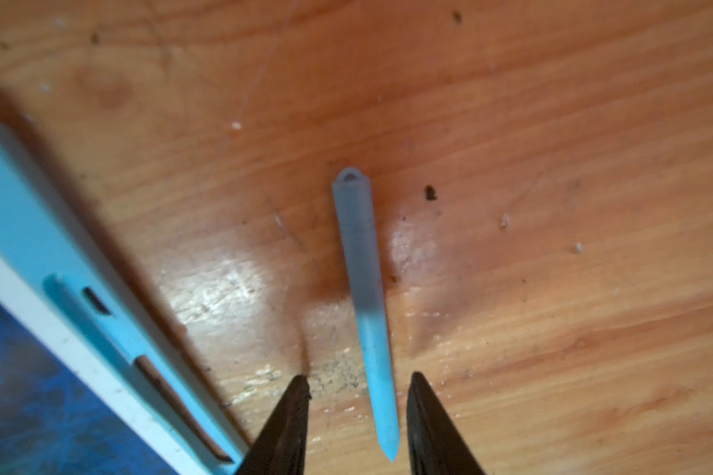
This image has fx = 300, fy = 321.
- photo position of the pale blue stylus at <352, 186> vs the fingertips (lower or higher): higher
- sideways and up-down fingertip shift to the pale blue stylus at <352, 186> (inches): left by 0.1, up by 2.5
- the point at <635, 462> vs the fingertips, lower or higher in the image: lower
